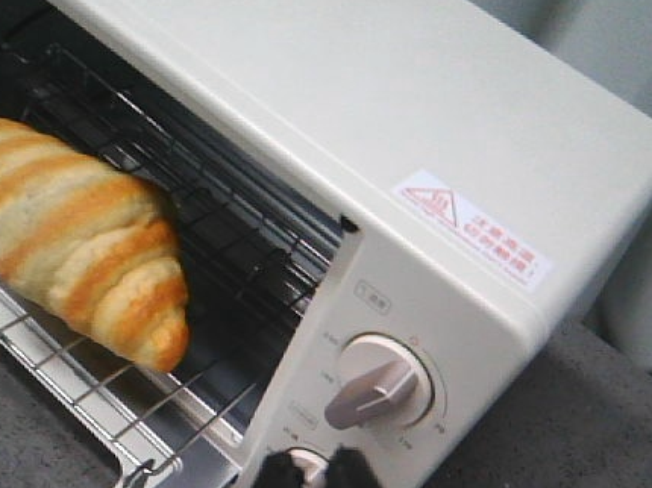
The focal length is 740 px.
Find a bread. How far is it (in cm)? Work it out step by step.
Location: (79, 237)
Edge pixels: (44, 304), (109, 166)
Apparent size = √((109 − 44)² + (304 − 166)²) = 153 px
Physical size ≈ 6.6 cm
Depth = focal length × physical size ÷ apparent size = 740 × 6.6 ÷ 153 = 31.9 cm
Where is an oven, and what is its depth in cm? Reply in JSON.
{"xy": [402, 191], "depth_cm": 24.7}
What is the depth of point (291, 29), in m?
0.30
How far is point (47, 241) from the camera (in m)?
0.30
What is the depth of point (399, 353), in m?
0.24
